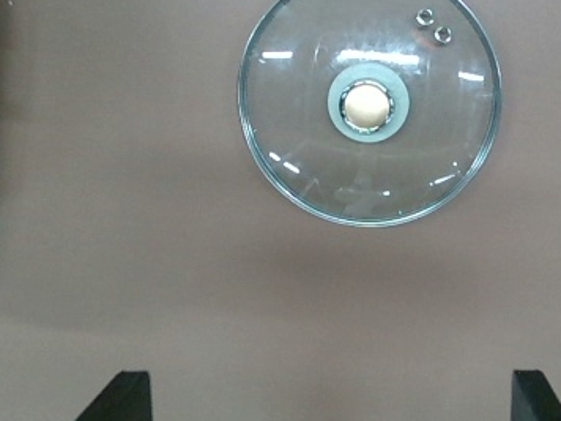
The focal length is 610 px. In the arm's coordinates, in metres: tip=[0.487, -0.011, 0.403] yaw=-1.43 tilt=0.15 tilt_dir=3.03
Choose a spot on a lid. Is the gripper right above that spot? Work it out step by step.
Lid: pixel (369, 95)
Where the gripper would land: (376, 123)
Error right in the picture ≈ -0.006 m
Error up in the picture ≈ 0.025 m
Picture right, in the arm's axes = (cos(yaw), sin(yaw)) = (cos(-1.43), sin(-1.43)) = (0.140, -0.990)
Picture up, in the arm's axes = (-sin(yaw), cos(yaw)) = (0.990, 0.140)
Move = error right × picture right + error up × picture up = -0.006 × (0.140, -0.990) + 0.025 × (0.990, 0.140) = (0.024, 0.009) m
Goal = tip + move = (0.487, -0.011) + (0.024, 0.009) = (0.511, -0.002) m
Length of the move = √(0.024² + 0.009²) = 0.026 m
Lined up (within 0.02 m)? 0.026 ≥ 0.02, so no
